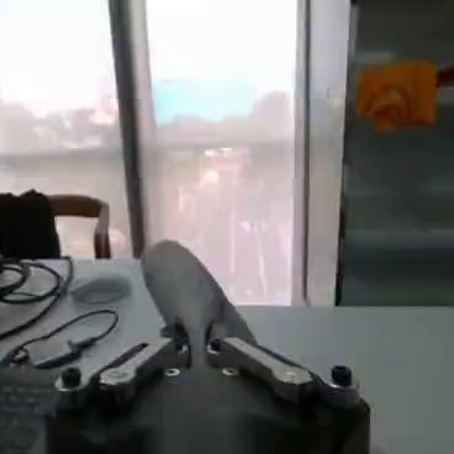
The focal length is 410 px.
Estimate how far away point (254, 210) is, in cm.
172.9
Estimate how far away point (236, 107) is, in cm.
162.9
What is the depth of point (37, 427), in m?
0.398
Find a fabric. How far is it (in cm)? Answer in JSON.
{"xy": [396, 90], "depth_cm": 97.9}
